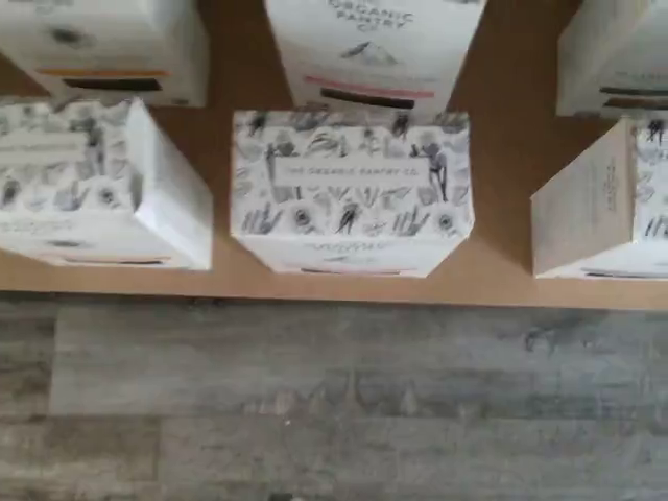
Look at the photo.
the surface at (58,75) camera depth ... 45.5 centimeters
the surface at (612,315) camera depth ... 55.4 centimeters
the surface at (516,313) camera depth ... 55.4 centimeters
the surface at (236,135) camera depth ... 31.8 centimeters
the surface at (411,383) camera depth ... 54.5 centimeters
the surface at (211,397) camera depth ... 54.5 centimeters
